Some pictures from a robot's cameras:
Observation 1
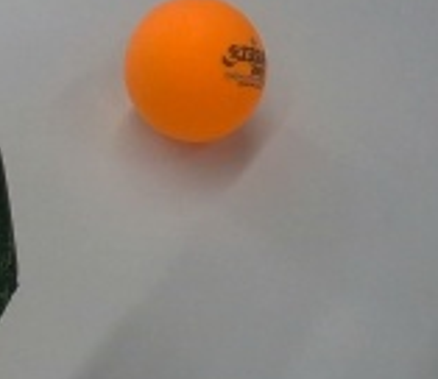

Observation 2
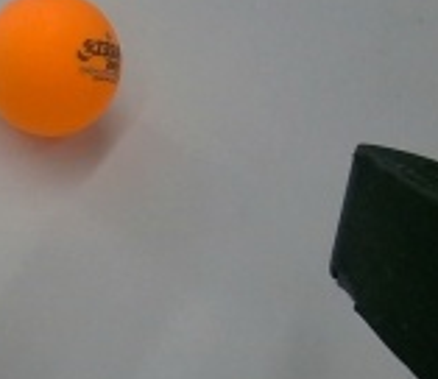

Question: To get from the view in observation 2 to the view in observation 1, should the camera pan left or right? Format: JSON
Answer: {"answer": "left"}

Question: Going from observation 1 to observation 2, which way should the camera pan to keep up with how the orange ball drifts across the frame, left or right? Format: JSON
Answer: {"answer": "left"}

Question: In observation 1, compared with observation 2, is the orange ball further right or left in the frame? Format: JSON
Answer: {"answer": "right"}

